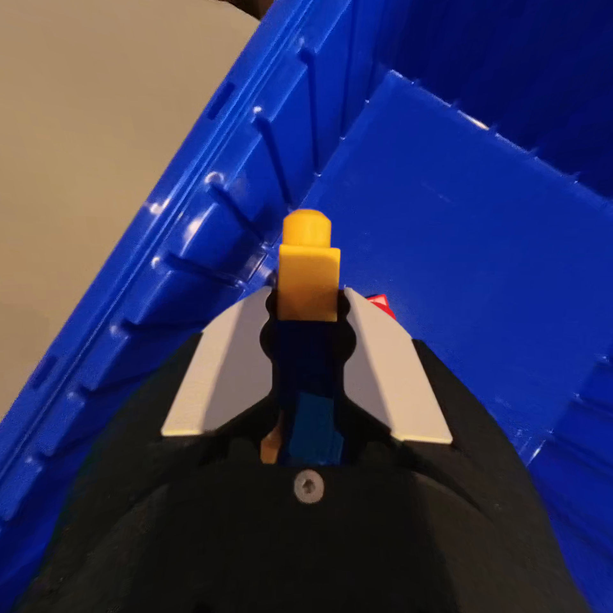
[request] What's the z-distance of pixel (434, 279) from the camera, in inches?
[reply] About 7.3 in.
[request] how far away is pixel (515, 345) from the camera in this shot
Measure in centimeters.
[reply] About 18.1 cm.
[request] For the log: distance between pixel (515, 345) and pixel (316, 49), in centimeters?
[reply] About 20.9 cm.
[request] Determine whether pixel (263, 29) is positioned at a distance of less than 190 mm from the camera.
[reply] Yep.
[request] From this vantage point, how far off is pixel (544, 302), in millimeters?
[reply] About 180 mm.
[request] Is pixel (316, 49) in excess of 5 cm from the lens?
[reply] Yep.
